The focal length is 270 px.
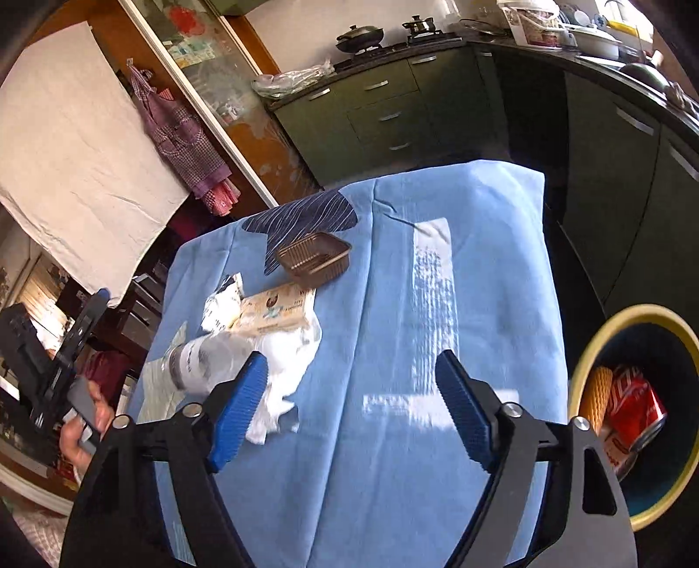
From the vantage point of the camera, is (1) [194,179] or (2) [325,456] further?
(1) [194,179]

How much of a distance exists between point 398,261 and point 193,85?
1298mm

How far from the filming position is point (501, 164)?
27.8 cm

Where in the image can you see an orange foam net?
(599, 393)

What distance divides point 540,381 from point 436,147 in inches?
67.33

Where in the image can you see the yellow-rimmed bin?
[585, 349]

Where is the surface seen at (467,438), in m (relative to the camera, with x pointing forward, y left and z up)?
(0.073, -0.040, -0.050)

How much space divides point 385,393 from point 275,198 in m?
1.343

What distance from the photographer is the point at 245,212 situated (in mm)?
1381

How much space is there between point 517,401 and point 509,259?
0.123 m

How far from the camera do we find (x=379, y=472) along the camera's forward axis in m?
0.158

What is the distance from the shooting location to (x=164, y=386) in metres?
0.315

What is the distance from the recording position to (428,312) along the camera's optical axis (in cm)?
21.8

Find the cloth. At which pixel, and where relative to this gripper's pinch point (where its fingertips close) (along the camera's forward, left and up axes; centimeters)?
(437,306), offset (8.9, -7.5, 2.1)

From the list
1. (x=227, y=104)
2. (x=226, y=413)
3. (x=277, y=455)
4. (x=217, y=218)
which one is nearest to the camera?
(x=226, y=413)

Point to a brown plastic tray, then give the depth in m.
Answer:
(314, 258), 0.283 m

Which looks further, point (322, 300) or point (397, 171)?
point (397, 171)

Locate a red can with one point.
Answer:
(634,406)

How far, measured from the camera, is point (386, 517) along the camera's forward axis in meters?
0.134

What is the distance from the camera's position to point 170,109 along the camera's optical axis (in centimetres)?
81.7

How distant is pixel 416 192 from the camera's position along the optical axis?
0.291 meters

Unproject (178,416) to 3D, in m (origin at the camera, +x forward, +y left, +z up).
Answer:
(0.064, 0.052, -0.040)
